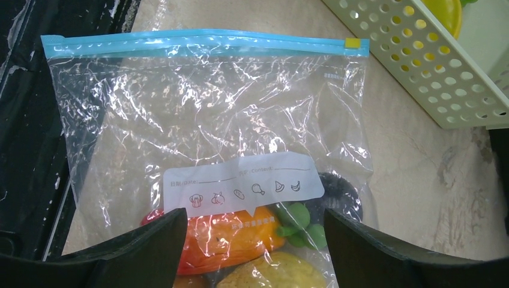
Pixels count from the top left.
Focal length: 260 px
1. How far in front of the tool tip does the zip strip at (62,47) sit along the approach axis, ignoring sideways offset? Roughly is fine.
4 inches
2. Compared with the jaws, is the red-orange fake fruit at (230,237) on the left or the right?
Left
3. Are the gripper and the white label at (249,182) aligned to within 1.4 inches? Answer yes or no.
Yes
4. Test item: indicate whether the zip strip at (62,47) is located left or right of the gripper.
Left
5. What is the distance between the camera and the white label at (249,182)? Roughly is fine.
8 inches
